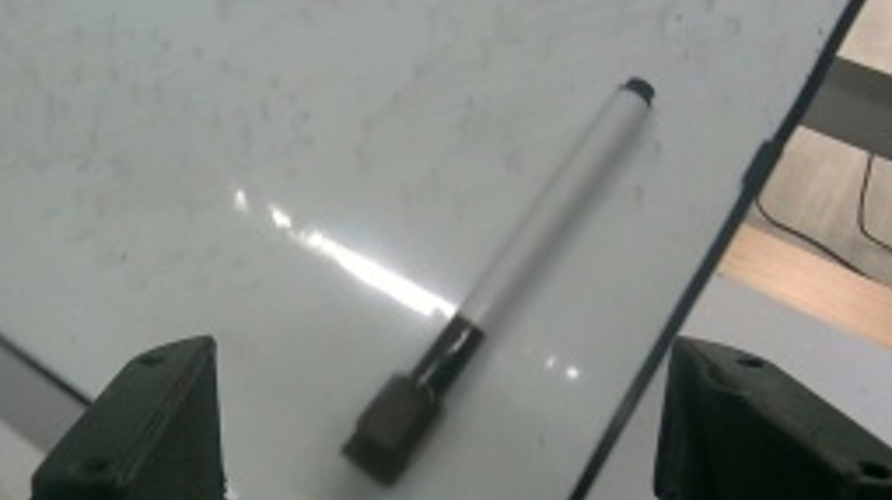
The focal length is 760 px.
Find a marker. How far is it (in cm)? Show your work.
Location: (404, 410)
Edge pixels: (364, 467), (642, 81)
Size in pixels = sqrt((642 - 364)**2 + (467 - 81)**2) = 476 px
Physical size ~ 12.3 cm
Depth = focal length * physical size / size in pixels = 760 * 12.3 / 476 = 19.6 cm
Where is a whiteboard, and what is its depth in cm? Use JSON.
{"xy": [169, 134], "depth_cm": 23.5}
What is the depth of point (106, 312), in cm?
22.8
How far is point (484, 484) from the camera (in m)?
0.19
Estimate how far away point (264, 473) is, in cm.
20.4
